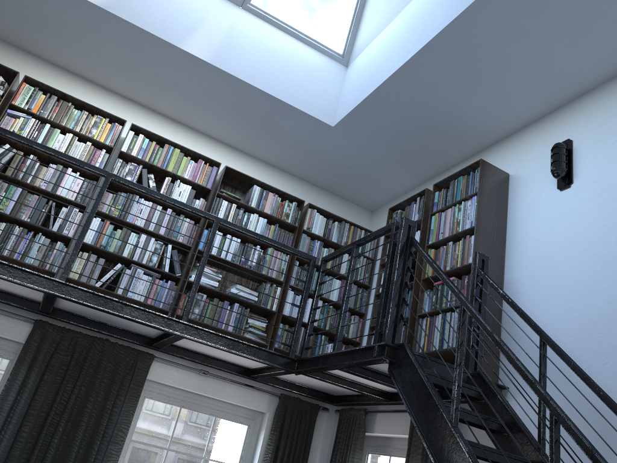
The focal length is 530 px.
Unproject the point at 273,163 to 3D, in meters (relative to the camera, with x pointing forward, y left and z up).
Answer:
(5.50, 0.36, 0.48)

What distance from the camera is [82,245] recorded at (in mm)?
4227

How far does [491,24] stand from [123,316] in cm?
304

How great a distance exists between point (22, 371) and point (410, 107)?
3534mm

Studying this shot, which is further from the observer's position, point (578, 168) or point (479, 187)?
point (479, 187)

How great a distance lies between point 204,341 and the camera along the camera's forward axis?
3686 millimetres

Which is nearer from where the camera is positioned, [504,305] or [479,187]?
[504,305]

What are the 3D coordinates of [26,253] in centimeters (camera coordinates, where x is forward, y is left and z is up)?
(397, 210, -32)

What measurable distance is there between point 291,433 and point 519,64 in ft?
11.5

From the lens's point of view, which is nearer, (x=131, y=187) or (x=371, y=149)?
(x=131, y=187)

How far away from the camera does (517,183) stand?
4012 millimetres

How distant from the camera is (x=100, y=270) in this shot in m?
4.42

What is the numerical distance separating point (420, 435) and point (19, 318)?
10.0 ft

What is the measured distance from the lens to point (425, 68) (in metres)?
3.87

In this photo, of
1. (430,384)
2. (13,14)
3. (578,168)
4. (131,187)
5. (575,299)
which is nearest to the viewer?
(430,384)

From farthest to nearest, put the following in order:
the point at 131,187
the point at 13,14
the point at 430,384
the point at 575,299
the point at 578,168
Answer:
1. the point at 13,14
2. the point at 131,187
3. the point at 578,168
4. the point at 575,299
5. the point at 430,384

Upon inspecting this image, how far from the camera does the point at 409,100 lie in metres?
4.21

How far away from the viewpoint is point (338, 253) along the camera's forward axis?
4082 millimetres

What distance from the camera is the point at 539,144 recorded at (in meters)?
3.97

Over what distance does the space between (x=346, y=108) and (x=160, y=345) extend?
248 centimetres

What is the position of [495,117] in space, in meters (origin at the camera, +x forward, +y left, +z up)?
(4.17, -1.46, 0.72)

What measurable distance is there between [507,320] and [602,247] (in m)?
0.78

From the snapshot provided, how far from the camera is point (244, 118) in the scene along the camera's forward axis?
490cm
